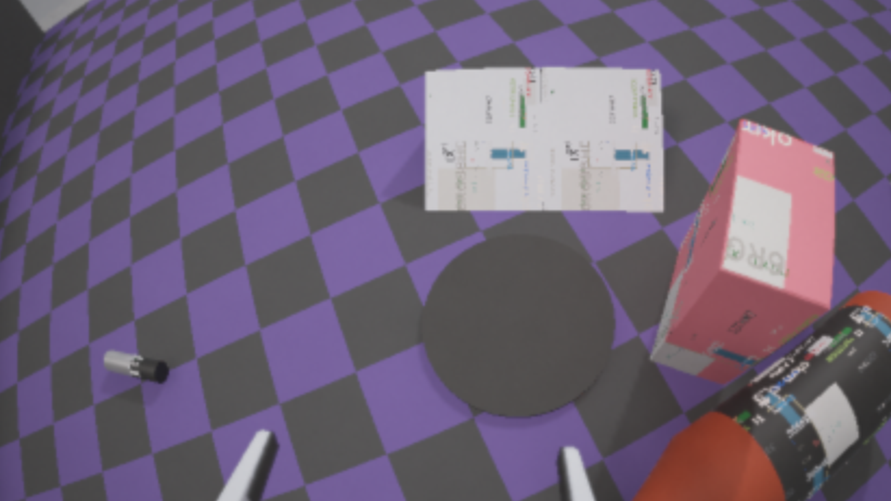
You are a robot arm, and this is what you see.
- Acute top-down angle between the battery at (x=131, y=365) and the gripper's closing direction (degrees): 4
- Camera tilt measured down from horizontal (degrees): 60
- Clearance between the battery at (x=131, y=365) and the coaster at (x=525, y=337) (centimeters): 16.3
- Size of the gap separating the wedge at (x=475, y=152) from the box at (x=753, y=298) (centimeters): 2.4
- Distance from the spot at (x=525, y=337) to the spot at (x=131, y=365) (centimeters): 23.9
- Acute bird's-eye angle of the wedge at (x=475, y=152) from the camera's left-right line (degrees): 5
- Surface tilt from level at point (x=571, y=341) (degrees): 0
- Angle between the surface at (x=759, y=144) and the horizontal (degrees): 0
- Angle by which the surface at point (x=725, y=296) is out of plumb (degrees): 0
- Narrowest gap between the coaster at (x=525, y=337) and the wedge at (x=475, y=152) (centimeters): 1.9
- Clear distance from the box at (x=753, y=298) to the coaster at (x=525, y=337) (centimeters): 2.1
